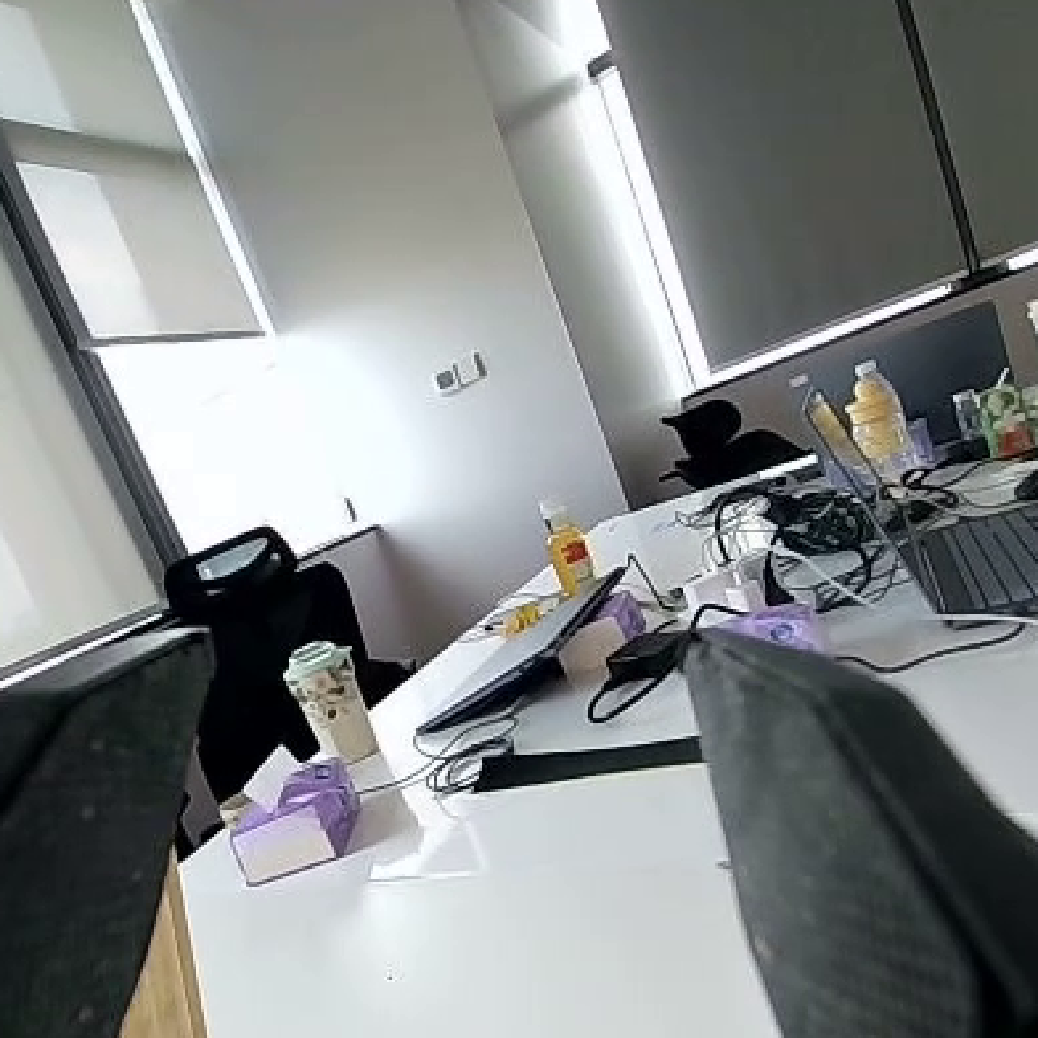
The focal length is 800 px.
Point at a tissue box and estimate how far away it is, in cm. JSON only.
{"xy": [292, 835], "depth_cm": 75.2}
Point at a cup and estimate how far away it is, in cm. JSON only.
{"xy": [321, 679], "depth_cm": 97.5}
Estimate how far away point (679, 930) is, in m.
0.476
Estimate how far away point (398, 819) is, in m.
0.788
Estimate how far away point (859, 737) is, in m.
0.068
